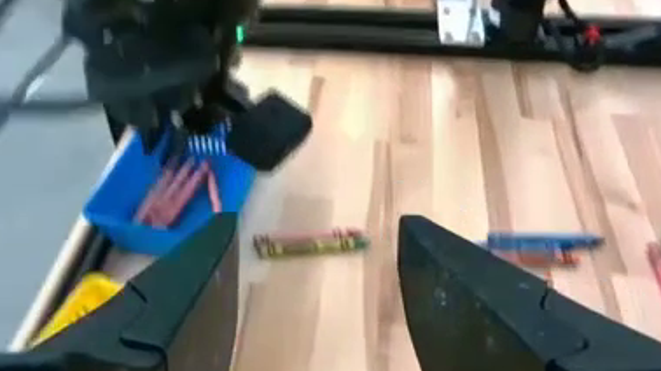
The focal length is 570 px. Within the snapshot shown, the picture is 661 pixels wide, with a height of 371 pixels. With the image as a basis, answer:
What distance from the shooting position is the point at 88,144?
5.821 ft

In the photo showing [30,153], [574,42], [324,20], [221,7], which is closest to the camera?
[221,7]

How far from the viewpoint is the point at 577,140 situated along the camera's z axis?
57.0 centimetres

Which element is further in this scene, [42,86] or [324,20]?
[42,86]

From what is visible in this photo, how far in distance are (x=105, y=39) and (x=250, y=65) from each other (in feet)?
1.205

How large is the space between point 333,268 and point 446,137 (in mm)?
193

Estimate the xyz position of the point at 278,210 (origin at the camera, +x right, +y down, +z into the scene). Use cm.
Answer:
(-4.7, 2.2, 50.8)

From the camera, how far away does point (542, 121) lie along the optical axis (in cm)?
59.0

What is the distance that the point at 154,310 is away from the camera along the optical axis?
67mm

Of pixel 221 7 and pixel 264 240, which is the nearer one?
pixel 221 7

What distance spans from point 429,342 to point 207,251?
3.8 centimetres

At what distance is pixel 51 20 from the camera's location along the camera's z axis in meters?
2.322

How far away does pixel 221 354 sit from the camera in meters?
0.087

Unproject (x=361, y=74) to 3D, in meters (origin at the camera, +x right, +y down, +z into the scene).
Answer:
(0.033, -0.126, 0.643)

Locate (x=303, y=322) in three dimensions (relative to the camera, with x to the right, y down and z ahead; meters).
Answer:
(-0.022, 0.102, 0.435)

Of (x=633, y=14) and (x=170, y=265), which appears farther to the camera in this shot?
(x=633, y=14)

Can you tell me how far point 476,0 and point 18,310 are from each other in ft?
4.201

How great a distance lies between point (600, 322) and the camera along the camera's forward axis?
0.071 m

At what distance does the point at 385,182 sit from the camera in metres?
0.530

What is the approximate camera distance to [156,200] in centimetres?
50.0

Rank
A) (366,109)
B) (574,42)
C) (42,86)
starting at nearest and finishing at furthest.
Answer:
(366,109), (574,42), (42,86)

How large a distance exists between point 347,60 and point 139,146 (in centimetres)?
27.9
